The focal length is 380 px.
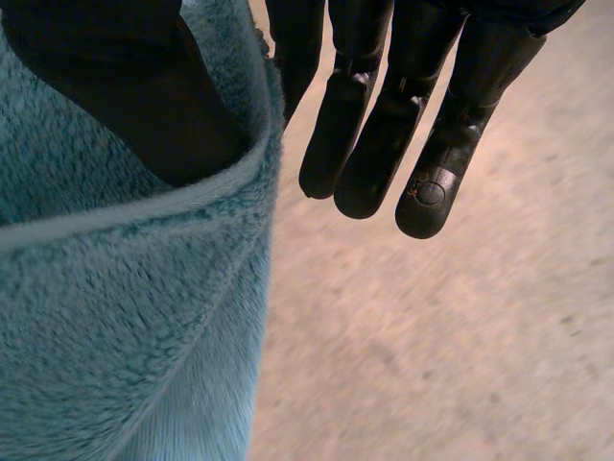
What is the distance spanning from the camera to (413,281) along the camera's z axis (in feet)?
2.006

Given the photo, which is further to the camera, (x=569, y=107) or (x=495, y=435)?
(x=569, y=107)

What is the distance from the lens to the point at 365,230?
24.84 inches

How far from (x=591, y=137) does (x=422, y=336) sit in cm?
54.9

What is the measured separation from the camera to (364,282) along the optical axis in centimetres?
60.0

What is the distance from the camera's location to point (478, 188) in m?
0.683

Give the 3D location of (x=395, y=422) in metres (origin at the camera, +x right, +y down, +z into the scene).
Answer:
(0.131, 0.278, 0.536)

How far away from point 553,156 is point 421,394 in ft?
1.717

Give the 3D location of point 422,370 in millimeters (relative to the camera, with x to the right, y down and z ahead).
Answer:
(178, 214, 564)

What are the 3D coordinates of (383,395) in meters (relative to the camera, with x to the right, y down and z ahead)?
(0.116, 0.244, 0.547)

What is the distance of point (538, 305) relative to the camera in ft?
2.027

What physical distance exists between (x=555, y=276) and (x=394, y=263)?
283 mm

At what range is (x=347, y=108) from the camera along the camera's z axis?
0.445 ft

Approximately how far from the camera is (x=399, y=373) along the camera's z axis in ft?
1.836

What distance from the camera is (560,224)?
674mm

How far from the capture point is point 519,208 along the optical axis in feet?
2.220

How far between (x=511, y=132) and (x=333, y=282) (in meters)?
0.473

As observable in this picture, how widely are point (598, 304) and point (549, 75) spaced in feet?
1.584

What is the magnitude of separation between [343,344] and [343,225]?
190mm

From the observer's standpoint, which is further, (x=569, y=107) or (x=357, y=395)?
(x=569, y=107)
